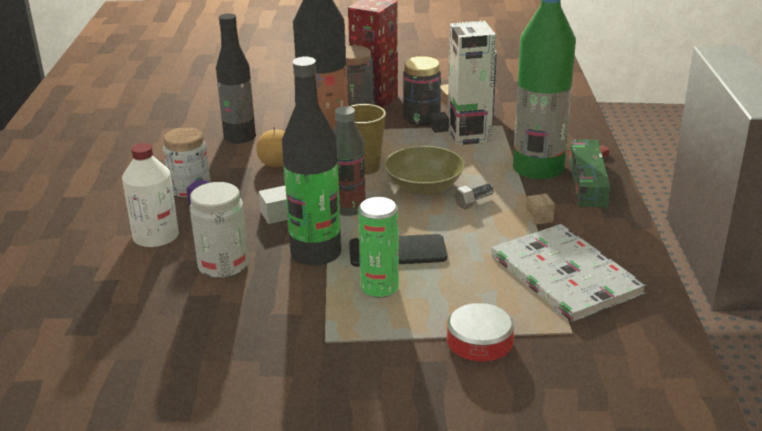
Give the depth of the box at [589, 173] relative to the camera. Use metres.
1.53
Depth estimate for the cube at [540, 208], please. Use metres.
1.46
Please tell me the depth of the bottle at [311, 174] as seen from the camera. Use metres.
1.31
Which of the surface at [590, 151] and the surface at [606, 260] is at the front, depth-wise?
surface at [606, 260]
